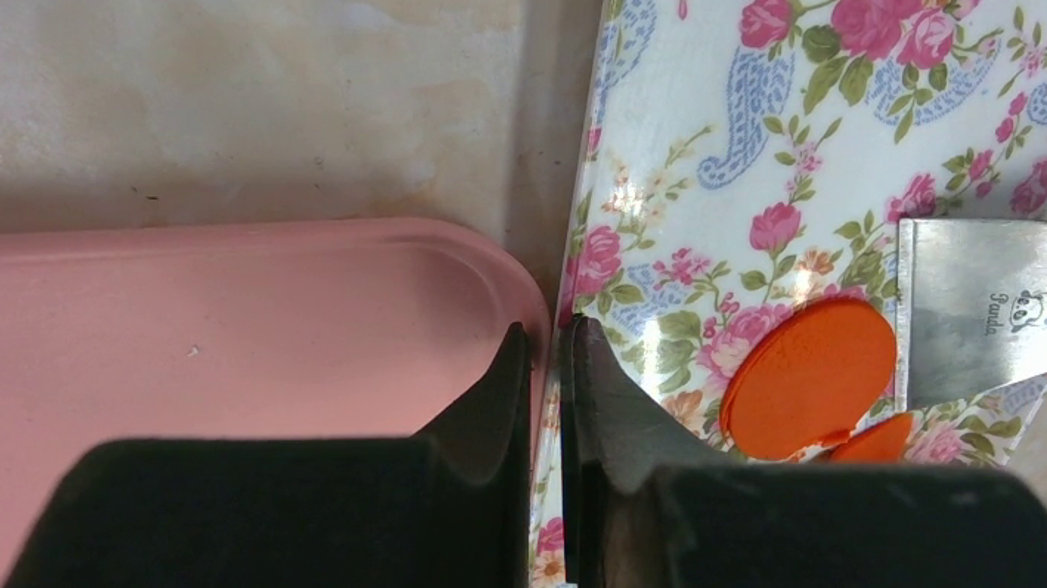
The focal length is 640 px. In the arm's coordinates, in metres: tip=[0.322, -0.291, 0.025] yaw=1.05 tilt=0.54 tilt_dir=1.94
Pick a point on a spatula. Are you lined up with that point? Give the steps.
Spatula: at (1027, 294)
Going straight down, the gripper lands at: (548, 322)
Gap right in the image ≈ 0.159 m
Gap up in the image ≈ -0.018 m (as if seen from straight overhead; perspective puts the point's pixel above the landing spot)
Image right, in the arm's axes = (cos(yaw), sin(yaw)) = (cos(1.05), sin(1.05)) = (0.498, 0.867)
Image up, in the arm's axes = (-sin(yaw), cos(yaw)) = (-0.867, 0.498)
Move = gap right · image right + gap up · image up = 0.159 · (0.498, 0.867) + (-0.018) · (-0.867, 0.498) = (0.095, 0.129) m
New position = tip + move = (0.322, -0.291) + (0.095, 0.129) = (0.417, -0.162) m
Length of the move = √(0.095² + 0.129²) = 0.160 m
Lined up (within 0.02 m)? 0.160 ≥ 0.02, so no
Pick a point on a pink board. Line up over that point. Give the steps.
Pink board: at (273, 331)
Going straight down, the gripper lands at: (548, 322)
Gap right in the image ≈ -0.061 m
Gap up in the image ≈ 0.008 m
Image right, in the arm's axes = (cos(yaw), sin(yaw)) = (cos(1.05), sin(1.05)) = (0.498, 0.867)
Image up, in the arm's axes = (-sin(yaw), cos(yaw)) = (-0.867, 0.498)
Move = gap right · image right + gap up · image up = -0.061 · (0.498, 0.867) + 0.008 · (-0.867, 0.498) = (-0.037, -0.049) m
New position = tip + move = (0.322, -0.291) + (-0.037, -0.049) = (0.285, -0.340) m
Length of the move = √((-0.037)² + (-0.049)²) = 0.061 m
Lined up before moving (within 0.02 m)? 0.061 ≥ 0.02, so no
